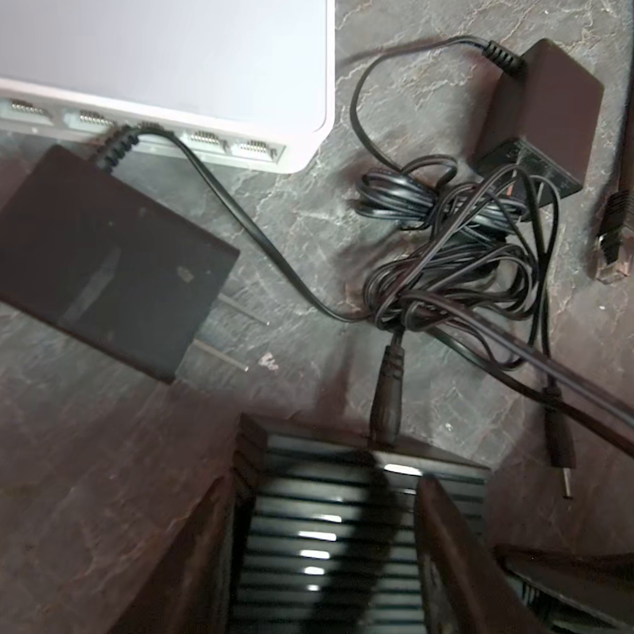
- Estimate the distance between the camera and the white network box at (125, 14).
- 109 millimetres
- Please find the distance between the black adapter at (99, 262) and the gripper's fingertips.
- 72 millimetres
- How far sideways must you move the gripper to be aligned with the white network box at (125, 14)?
- left by 52 millimetres
- Please tell me how far I should go up or down in the gripper's frame to center on the white network box at (125, 14).
- up by 94 millimetres
